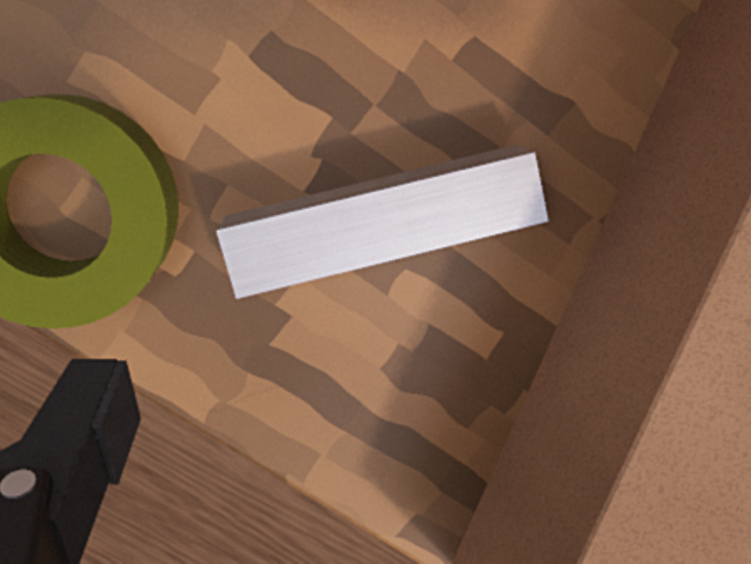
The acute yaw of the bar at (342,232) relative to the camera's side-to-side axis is 14°.
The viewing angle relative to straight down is 15°.
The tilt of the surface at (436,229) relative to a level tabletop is 0°.
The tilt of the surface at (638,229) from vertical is 0°.
